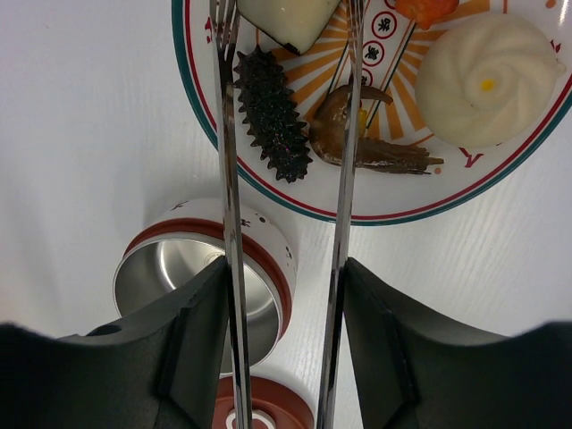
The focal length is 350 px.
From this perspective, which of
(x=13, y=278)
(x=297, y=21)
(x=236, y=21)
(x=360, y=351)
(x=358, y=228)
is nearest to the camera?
(x=360, y=351)

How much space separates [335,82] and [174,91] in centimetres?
9.8

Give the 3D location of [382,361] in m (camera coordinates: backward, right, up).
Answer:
(-0.084, 0.022, -0.035)

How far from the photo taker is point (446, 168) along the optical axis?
0.197m

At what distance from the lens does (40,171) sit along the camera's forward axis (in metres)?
0.253

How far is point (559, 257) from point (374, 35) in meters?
0.182

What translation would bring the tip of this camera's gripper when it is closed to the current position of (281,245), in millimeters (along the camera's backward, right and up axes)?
(-81, -3, 2)

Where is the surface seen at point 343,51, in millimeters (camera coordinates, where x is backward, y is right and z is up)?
(-185, 29, 89)

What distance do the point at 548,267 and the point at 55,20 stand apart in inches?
13.52

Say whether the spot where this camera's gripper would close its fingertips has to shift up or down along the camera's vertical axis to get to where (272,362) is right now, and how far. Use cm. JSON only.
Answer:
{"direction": "down", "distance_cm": 10.7}

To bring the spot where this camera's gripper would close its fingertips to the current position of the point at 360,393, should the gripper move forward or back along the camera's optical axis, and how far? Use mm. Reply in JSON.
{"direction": "back", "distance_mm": 40}

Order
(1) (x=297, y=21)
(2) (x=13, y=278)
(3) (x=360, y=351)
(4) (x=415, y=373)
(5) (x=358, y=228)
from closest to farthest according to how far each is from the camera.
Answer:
(4) (x=415, y=373) < (3) (x=360, y=351) < (1) (x=297, y=21) < (5) (x=358, y=228) < (2) (x=13, y=278)

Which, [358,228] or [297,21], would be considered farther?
[358,228]

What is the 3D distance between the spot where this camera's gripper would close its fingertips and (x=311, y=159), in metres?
0.077

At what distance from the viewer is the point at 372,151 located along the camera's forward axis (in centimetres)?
19.8

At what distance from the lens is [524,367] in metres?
0.039

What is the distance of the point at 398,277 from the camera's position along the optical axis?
24.8cm

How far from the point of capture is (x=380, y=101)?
0.193 metres

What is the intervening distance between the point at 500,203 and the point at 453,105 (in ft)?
0.295

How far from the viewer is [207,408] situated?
0.103 meters

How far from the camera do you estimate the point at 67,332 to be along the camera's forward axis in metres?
0.331

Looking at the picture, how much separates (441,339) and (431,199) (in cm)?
15.2

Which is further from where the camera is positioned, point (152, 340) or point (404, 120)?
point (404, 120)

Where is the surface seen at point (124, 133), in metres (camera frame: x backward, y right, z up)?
(-0.230, -0.109, 0.056)

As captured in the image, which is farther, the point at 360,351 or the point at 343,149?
the point at 343,149

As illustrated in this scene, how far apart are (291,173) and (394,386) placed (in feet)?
0.472

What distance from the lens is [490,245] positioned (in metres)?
0.227
